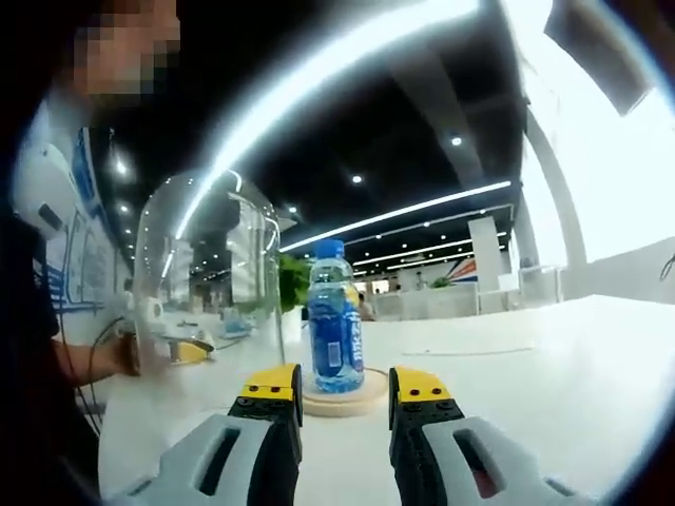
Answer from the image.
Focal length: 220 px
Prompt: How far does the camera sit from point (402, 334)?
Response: 753 millimeters.

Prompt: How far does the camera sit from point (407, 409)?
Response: 66 millimeters.

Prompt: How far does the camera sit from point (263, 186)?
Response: 3249 millimeters.

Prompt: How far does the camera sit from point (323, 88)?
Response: 1771 millimeters.

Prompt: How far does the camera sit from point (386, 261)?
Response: 5445 millimeters.

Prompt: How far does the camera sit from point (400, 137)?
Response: 2532 millimeters.

